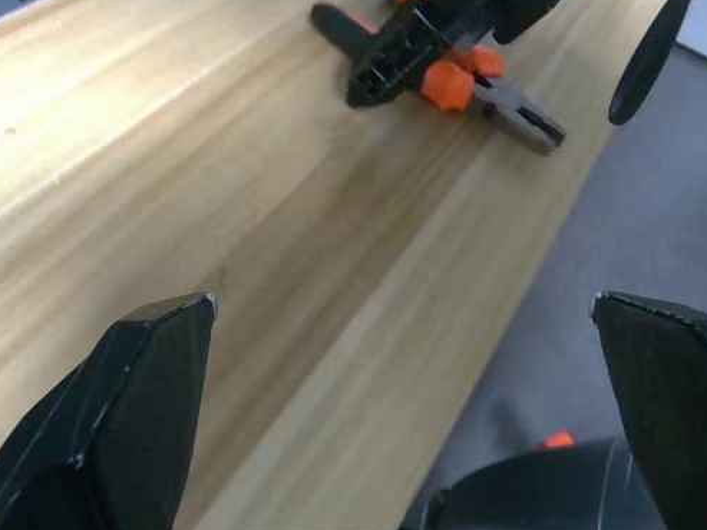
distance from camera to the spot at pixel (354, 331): 235 mm
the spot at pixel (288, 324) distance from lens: 232 mm
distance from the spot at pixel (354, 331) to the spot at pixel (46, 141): 167 mm
